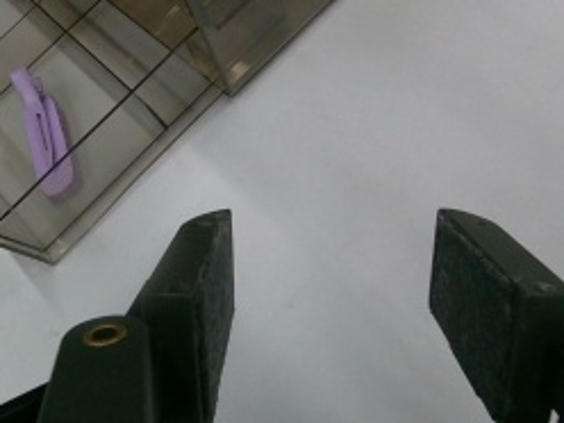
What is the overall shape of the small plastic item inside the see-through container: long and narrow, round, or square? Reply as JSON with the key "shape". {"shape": "long and narrow"}
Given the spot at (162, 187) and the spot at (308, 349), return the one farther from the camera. spot at (162, 187)
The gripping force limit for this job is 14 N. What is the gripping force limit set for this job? 14 N
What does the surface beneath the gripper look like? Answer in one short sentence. It is a plain, smooth, pale whitish-grey surface.
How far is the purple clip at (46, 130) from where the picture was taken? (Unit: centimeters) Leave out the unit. 19.3
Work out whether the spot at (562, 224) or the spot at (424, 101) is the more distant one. spot at (424, 101)
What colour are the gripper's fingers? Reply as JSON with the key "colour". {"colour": "black"}
